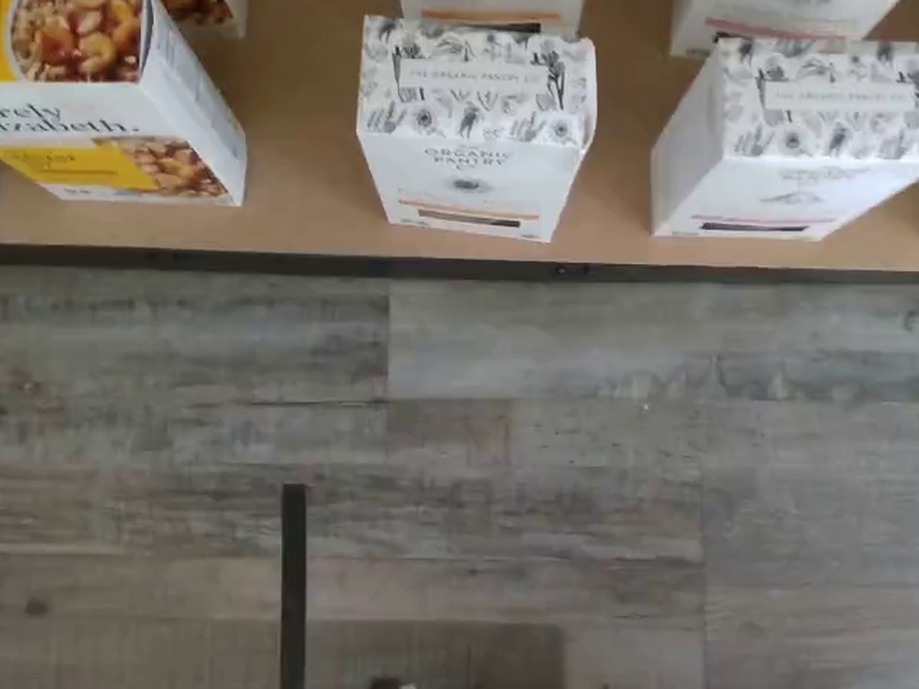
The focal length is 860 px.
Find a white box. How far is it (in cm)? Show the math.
Position in the image: (477, 118)
Edge pixels: (358, 116), (589, 143)
Apparent size = √((589 − 358)² + (143 − 116)²) = 233 px
Physical size ≈ 12.1 cm
Distance = focal length × physical size / apparent size = 860 × 12.1 / 233 = 44.7 cm
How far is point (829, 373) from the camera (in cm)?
69.0
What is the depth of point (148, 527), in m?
0.68
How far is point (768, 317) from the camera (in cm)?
69.6
